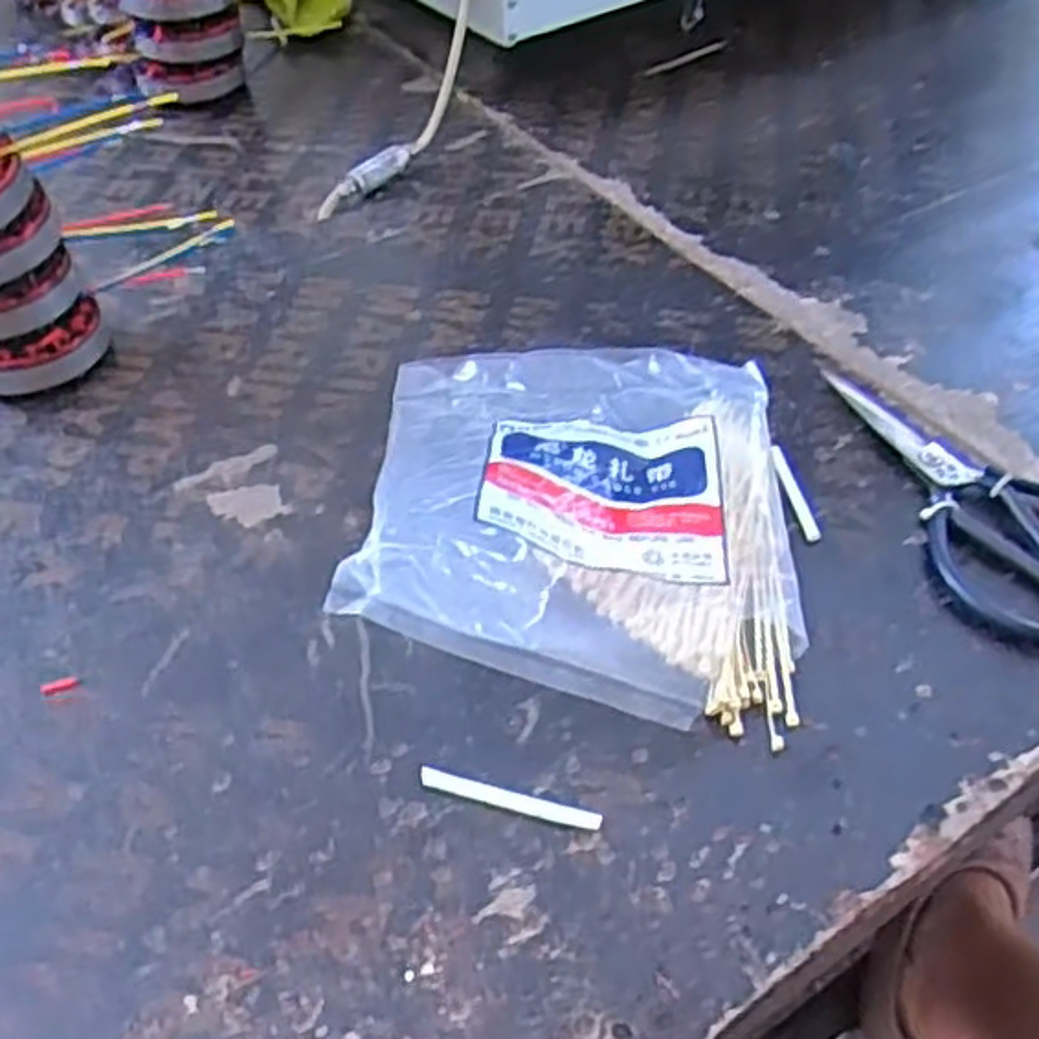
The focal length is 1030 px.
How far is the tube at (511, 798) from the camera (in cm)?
41.2
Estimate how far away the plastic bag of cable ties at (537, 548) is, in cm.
50.0
